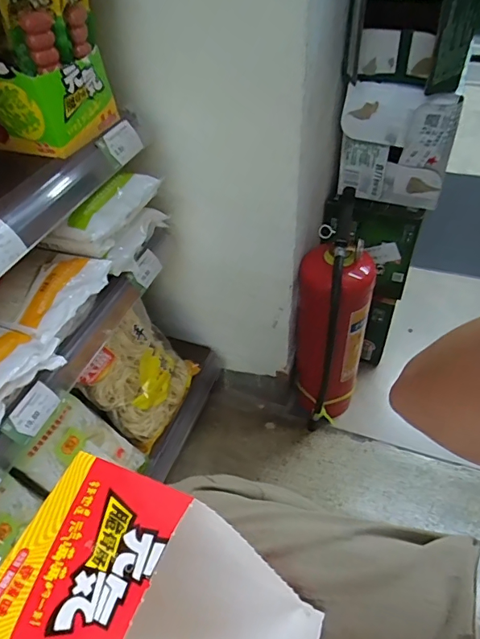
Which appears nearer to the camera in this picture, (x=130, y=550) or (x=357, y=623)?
(x=130, y=550)

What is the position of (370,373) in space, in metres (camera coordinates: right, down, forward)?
(0.330, 0.137, 1.146)

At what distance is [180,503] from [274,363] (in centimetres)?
71.3

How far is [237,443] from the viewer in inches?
40.18

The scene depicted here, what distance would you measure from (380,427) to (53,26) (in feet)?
3.389

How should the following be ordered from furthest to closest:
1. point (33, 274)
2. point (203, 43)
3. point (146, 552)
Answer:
point (203, 43), point (33, 274), point (146, 552)

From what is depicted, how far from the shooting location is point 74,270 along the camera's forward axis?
1.951 ft

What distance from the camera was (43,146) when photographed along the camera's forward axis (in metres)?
0.542

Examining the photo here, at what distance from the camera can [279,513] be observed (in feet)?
1.406

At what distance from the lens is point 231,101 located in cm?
72.6

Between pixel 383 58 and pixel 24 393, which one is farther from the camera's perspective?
pixel 383 58

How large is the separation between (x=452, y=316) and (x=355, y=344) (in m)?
0.640

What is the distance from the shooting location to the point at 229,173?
0.797 meters

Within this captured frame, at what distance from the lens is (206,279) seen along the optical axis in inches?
35.27

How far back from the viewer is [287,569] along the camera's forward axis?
38.1 centimetres

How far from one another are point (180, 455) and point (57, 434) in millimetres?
419

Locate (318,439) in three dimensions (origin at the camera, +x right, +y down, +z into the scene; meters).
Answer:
(0.175, 0.268, 1.013)

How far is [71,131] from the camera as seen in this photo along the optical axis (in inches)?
21.09

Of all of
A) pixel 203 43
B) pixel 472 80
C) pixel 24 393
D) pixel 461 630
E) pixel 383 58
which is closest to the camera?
pixel 461 630

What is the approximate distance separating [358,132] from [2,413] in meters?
0.725

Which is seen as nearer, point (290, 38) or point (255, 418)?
point (290, 38)

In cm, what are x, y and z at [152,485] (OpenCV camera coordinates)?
(-5.5, 10.5, 28.7)

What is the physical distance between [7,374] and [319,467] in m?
0.675
